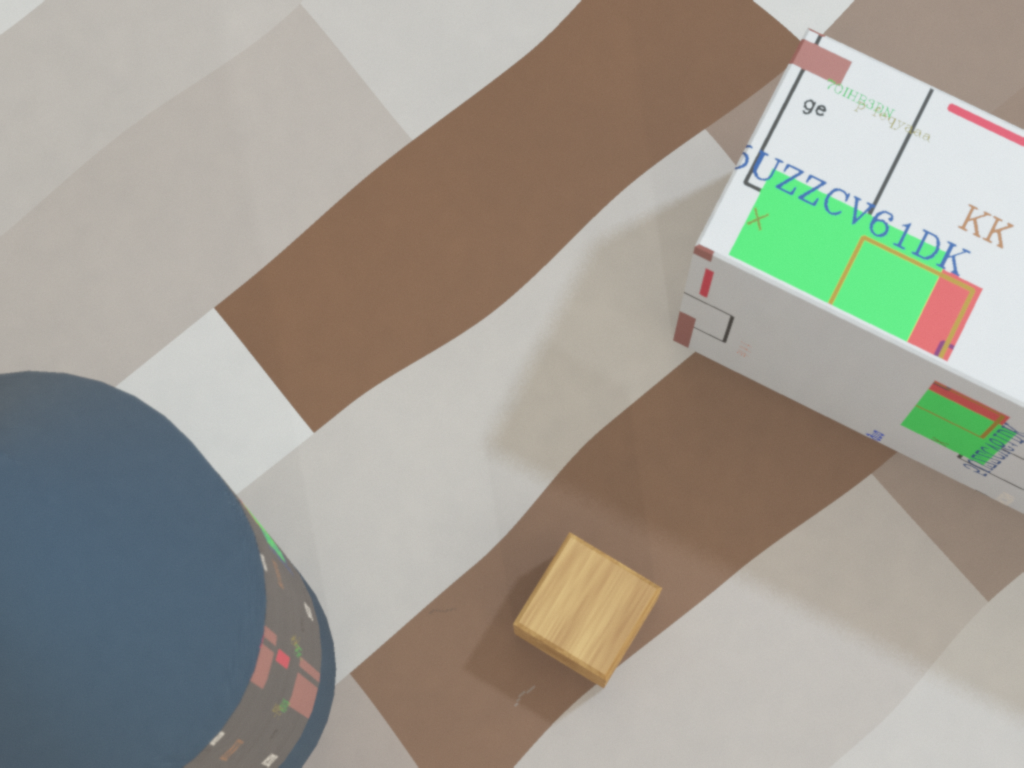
Depth reading at point <284, 645>? In inches, please. Answer in a sentence. -> Point <284, 645> lies at roughly 18.8 in from the camera.
How far does the cube at pixel <586, 610> lie from the point of view of this shot? In inches, please. Answer in a sentence. -> The range from the camera to the cube at pixel <586, 610> is 22.4 in.
I'd like the distance from the camera to point <758, 273>. In inches, please. Answer in a sentence. -> From the viewpoint of this photo, point <758, 273> is 20.3 in away.
What's the straight distance from point <717, 349> over to point <852, 131>? In inches, please. Answer in a sentence. -> The distance separating point <717, 349> and point <852, 131> is roughly 3.5 in.
